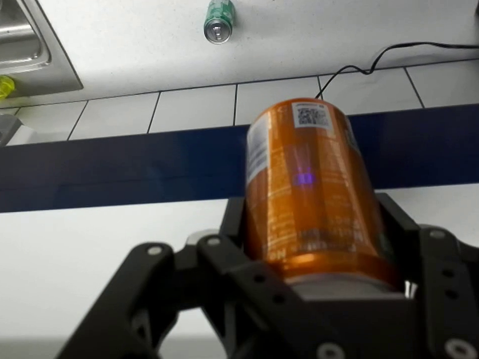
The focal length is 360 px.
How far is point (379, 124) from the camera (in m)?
0.258
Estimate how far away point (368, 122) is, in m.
0.262
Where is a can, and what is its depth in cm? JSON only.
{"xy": [219, 16], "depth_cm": 71.6}
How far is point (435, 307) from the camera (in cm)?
8.0
